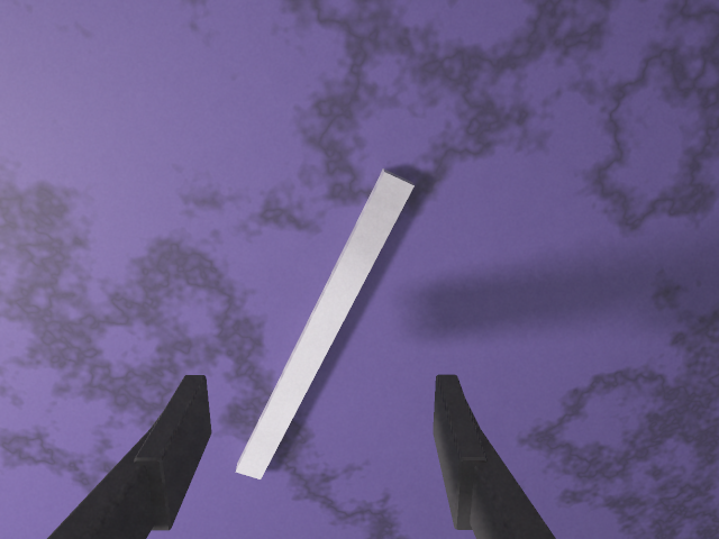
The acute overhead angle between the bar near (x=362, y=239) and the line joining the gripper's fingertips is 65 degrees.
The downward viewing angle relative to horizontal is 66 degrees.
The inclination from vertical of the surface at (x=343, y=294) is 90 degrees.
